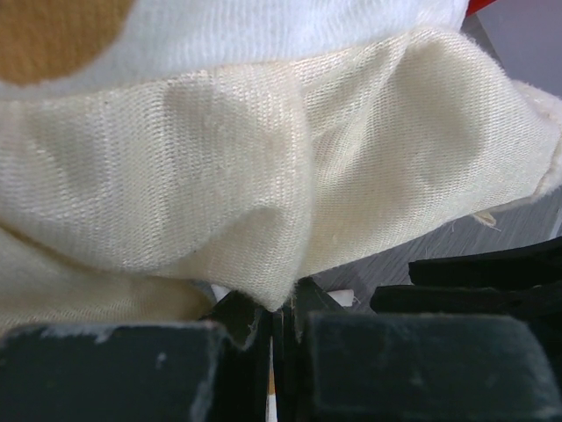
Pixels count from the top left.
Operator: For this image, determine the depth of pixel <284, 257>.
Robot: 8.2cm
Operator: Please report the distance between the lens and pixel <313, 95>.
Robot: 8.2cm
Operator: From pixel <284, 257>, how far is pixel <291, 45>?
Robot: 4.3cm
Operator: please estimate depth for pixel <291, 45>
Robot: 7.5cm
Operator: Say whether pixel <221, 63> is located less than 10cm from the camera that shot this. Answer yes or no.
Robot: yes
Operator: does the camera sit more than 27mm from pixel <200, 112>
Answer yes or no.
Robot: yes
